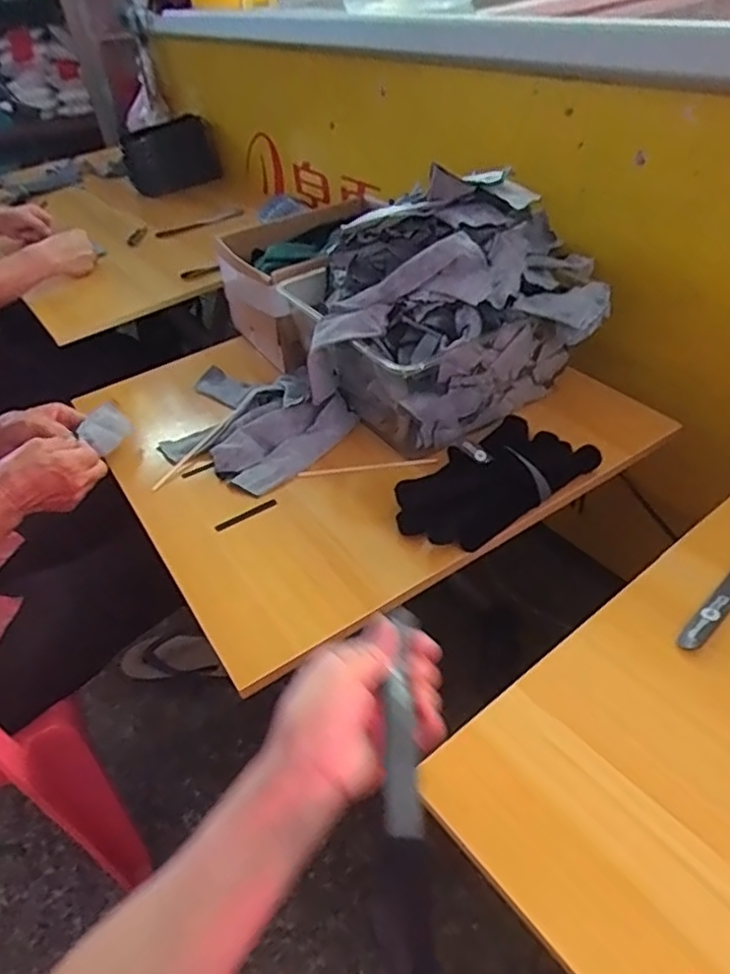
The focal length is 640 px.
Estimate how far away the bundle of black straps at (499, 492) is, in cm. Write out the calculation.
Opposite edges: (405, 536), (556, 435)
Physical span ~ 19.8 cm
Apparent span = sqrt((556 - 405)**2 + (536 - 435)**2) = 182 px
Depth = focal length * physical span / apparent span = 640 * 19.8 / 182 = 69.6 cm
